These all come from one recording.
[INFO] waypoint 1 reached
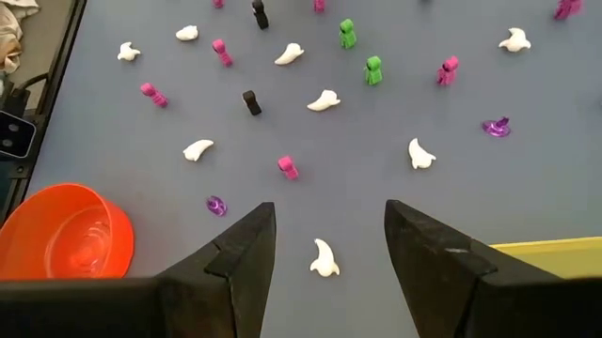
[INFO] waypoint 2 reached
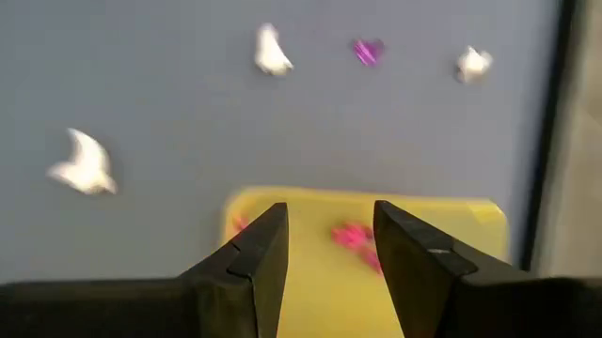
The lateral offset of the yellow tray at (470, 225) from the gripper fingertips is 12.2 centimetres to the right.
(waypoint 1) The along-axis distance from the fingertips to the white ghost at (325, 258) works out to 12.5 centimetres.
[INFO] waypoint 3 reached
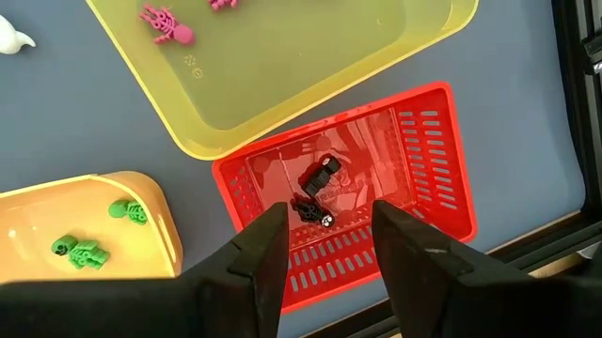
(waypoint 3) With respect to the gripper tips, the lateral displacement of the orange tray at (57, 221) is 18.5 centimetres to the left.
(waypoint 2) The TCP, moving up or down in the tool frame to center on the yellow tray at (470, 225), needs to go 6.9 centimetres down.
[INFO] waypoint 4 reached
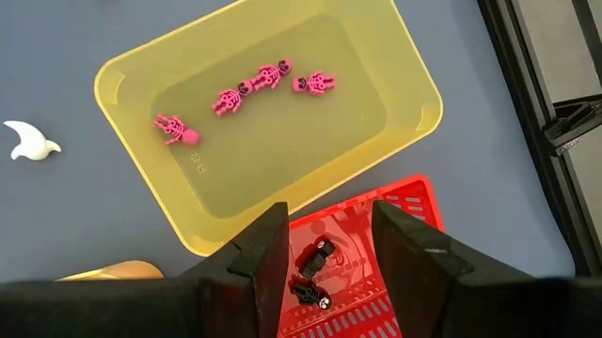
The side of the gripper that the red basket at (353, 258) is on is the right.
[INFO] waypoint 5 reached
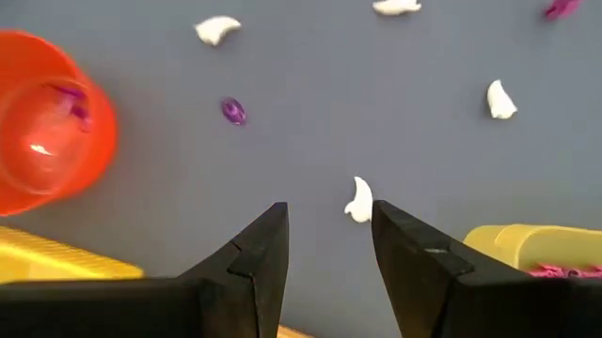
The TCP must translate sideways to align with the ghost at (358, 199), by 3.2 centimetres to the right.
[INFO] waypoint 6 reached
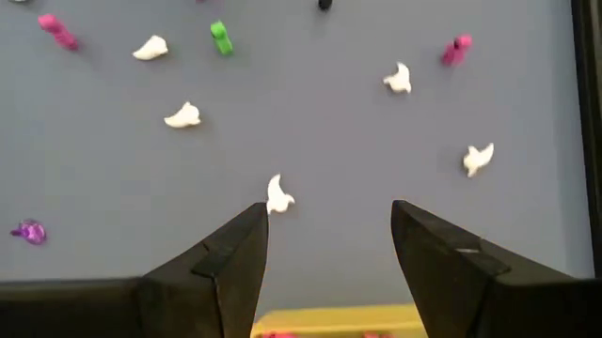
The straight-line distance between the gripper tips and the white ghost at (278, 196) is 15.4 centimetres.
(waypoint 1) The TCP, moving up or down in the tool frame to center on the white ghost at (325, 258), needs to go 11.0 centimetres down.
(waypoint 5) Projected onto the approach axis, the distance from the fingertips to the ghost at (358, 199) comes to 10.1 centimetres.
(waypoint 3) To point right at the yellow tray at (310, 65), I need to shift 0.3 centimetres to the left and 4.8 centimetres up.
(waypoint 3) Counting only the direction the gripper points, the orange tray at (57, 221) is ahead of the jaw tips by 9.5 centimetres.
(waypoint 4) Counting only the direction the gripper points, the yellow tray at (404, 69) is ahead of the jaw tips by 12.8 centimetres.
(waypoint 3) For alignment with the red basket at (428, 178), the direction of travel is right.
